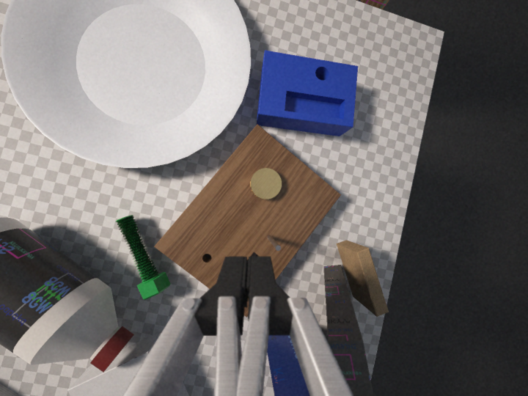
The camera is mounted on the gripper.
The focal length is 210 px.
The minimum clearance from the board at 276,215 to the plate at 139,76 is 21 mm.
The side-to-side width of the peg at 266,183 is 31 mm.
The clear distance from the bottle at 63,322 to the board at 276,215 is 51 mm.
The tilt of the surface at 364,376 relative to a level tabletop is 21 degrees.
